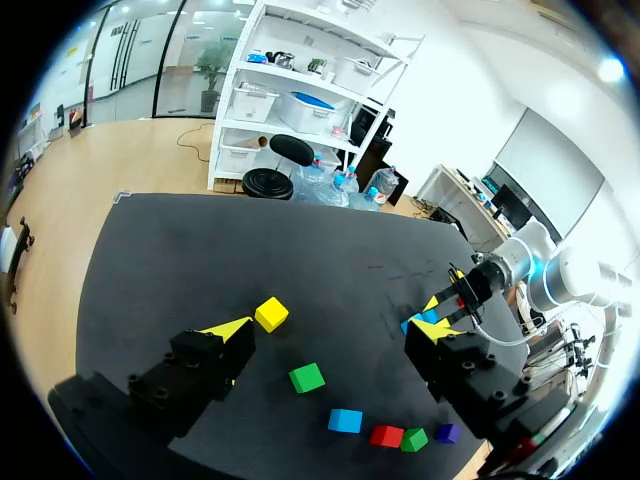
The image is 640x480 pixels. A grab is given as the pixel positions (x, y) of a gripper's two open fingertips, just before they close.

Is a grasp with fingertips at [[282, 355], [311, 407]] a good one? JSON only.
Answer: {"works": true}

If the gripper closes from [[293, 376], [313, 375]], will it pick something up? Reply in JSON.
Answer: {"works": false, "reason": "too_narrow"}

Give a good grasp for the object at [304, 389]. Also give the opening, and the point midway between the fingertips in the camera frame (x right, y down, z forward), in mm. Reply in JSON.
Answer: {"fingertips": [[284, 386], [321, 372]], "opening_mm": 52, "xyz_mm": [-32, 167, 222]}

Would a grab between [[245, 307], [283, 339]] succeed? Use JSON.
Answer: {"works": true}

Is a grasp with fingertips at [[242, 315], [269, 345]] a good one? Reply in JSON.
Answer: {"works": false, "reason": "slips"}

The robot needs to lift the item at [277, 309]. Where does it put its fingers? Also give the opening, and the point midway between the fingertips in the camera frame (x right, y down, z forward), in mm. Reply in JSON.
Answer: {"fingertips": [[256, 304], [283, 331]], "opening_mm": 52, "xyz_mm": [-79, 98, 261]}

